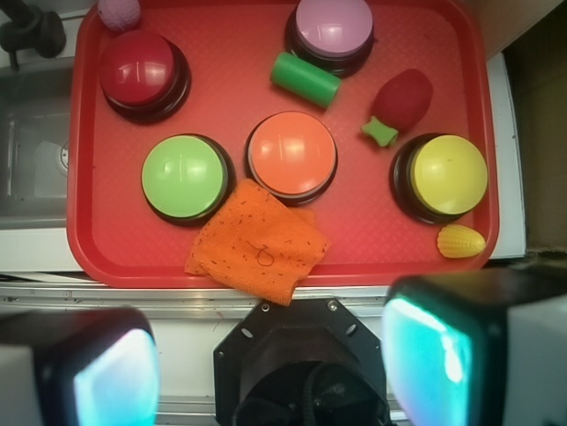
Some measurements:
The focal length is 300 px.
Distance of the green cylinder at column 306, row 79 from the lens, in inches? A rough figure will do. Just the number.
11

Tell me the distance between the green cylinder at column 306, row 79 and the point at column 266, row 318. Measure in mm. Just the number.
220

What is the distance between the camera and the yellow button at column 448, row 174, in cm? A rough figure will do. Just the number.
27

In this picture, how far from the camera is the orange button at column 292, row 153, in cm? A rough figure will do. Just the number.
27

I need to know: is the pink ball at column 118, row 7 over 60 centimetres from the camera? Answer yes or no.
No.

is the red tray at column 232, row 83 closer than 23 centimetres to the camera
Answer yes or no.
No.

